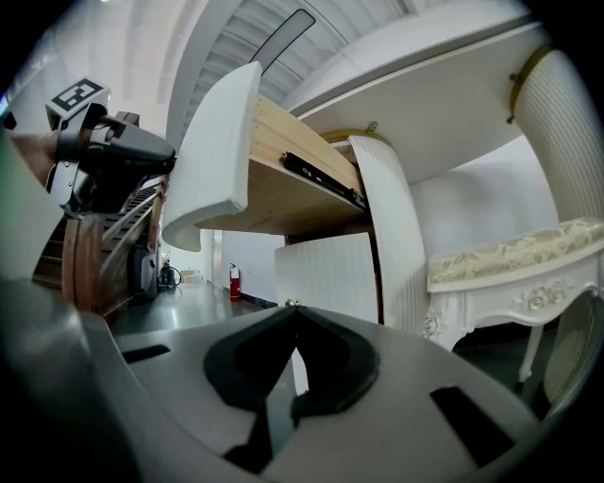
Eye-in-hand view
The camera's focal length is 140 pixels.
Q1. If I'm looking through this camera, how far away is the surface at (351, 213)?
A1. 254 millimeters

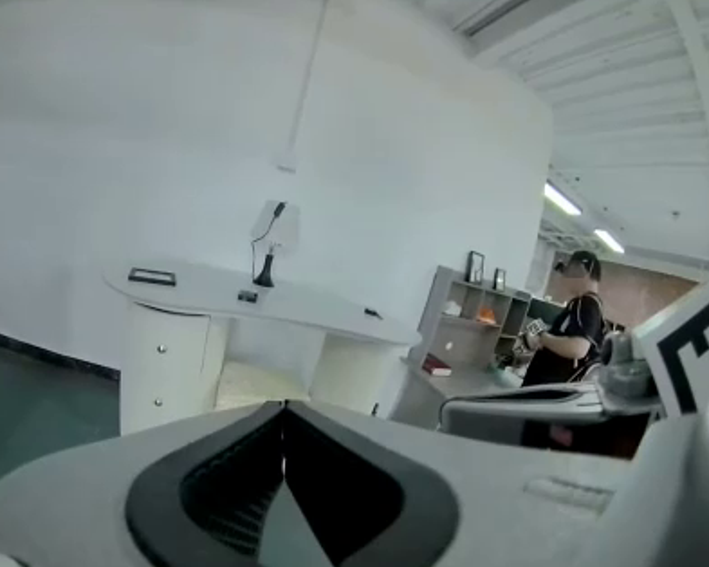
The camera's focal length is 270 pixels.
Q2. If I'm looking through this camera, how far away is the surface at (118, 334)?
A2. 1054 millimeters

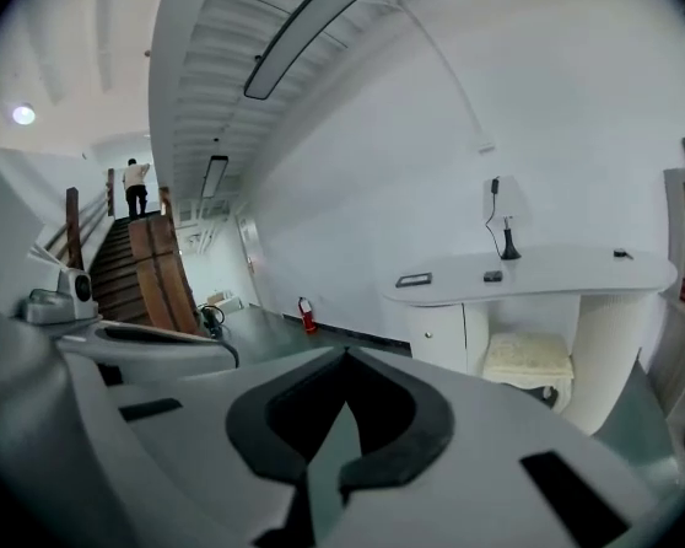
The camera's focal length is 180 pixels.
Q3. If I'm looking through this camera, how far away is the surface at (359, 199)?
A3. 1368 millimeters

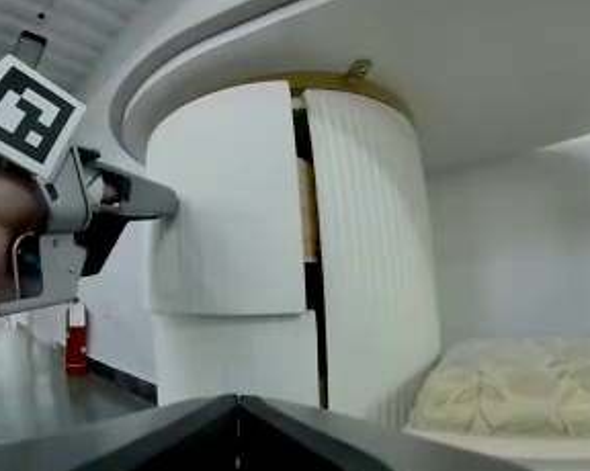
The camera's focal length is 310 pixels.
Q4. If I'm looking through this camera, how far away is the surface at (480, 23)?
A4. 251 millimeters

